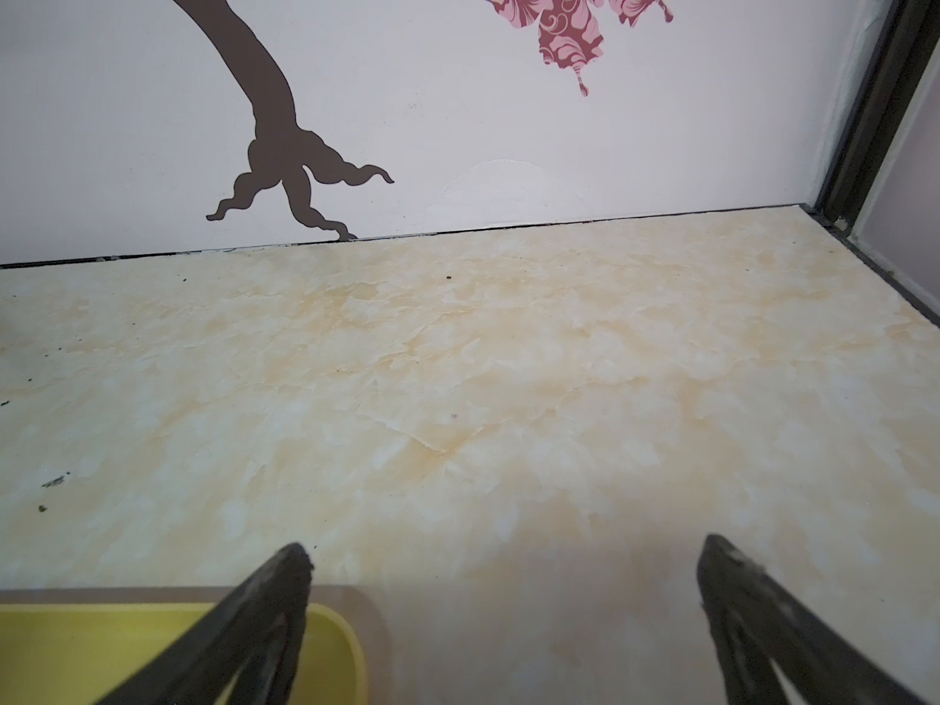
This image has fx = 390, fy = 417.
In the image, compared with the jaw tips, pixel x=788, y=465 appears higher.
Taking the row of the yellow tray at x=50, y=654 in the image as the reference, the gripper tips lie above it.
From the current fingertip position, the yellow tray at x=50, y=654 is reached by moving 8.0in to the left, 4.3in down and 1.3in forward.
